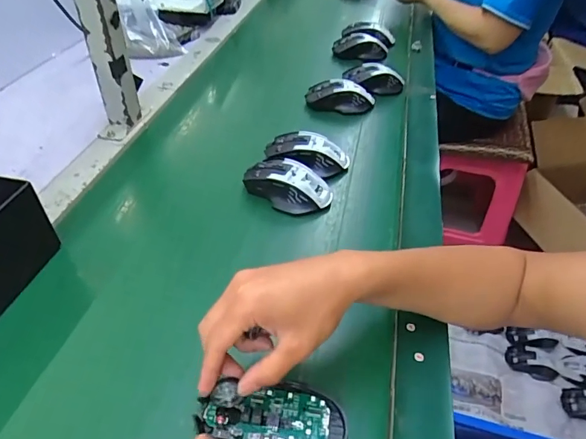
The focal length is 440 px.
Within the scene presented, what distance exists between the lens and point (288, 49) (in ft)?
4.254

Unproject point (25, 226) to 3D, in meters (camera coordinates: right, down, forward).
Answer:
(-0.276, 0.007, 0.453)

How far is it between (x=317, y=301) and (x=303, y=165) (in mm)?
279

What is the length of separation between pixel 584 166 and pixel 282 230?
130.8cm

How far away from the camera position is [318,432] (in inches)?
13.46

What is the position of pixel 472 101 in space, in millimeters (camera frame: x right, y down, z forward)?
(450, -296, 1087)

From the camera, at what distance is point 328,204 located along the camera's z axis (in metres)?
0.548

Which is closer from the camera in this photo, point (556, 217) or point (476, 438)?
point (476, 438)

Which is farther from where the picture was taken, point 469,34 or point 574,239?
point 574,239

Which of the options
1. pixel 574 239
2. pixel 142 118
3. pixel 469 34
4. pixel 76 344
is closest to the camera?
pixel 76 344

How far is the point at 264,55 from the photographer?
1.290 m

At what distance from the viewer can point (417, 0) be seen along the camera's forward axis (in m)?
1.075

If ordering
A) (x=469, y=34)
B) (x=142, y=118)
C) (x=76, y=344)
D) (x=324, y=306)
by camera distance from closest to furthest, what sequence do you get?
(x=324, y=306)
(x=76, y=344)
(x=142, y=118)
(x=469, y=34)

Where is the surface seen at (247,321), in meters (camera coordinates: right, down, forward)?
(-0.032, 0.072, 0.309)

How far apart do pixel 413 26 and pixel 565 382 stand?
0.873 meters

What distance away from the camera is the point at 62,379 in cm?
41.4

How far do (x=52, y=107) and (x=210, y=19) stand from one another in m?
0.431

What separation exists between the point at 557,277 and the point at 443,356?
12.0 centimetres

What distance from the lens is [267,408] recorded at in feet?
1.161

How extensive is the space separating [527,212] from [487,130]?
1.116ft

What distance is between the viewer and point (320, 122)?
0.713 metres

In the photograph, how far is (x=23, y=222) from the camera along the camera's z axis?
1.481ft

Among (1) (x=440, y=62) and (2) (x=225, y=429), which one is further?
(1) (x=440, y=62)
